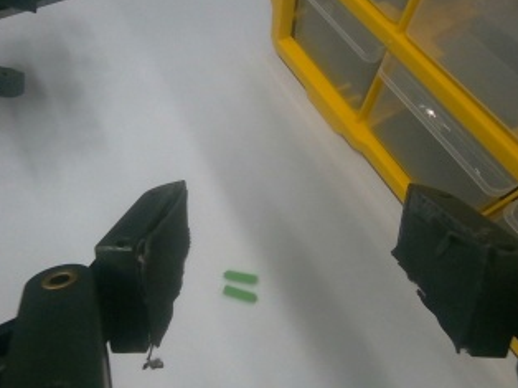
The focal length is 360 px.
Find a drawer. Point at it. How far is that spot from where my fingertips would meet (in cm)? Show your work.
Where the fingertips would meet: at (286, 210), depth ≈ 11.2 cm
Drawer: at (464, 160), depth ≈ 21.9 cm
Forward = object depth − fingertip depth = 21.9 − 11.2 = 10.7 cm
Right of the fingertips ≈ 11.8 cm
Down from the fingertips ≈ -2.4 cm
Straight-line distance = √(forward² + right² + down²) = √(10.7² + 11.8² + (-2.4)²) = 16.1 cm
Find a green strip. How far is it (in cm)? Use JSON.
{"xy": [231, 291], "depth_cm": 27.3}
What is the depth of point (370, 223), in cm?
30.3
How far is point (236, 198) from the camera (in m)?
0.310
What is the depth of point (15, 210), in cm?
29.9
